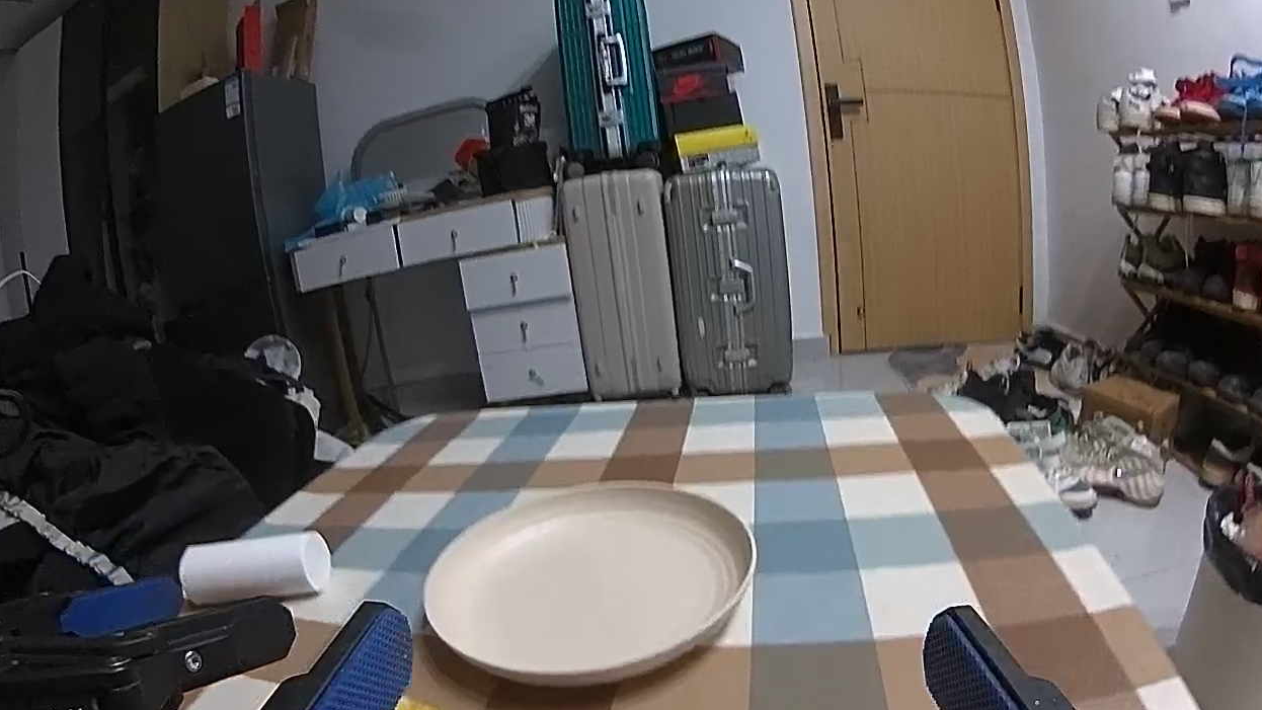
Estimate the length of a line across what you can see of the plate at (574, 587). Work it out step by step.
Real span ≈ 19.4 cm
Edges: (425, 612), (753, 559)
Span in the image = √((753 - 425)² + (612 - 559)²) = 332 px
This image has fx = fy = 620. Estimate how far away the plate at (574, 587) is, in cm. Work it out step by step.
Depth = focal length · real span / span in the image = 620 · 19.4 / 332 = 36.2 cm
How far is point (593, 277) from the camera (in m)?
1.82
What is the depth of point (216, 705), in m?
0.28
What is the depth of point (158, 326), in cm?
187.3
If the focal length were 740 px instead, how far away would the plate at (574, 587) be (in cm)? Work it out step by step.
Depth = focal length · real span / span in the image = 740 · 19.4 / 332 = 43.2 cm
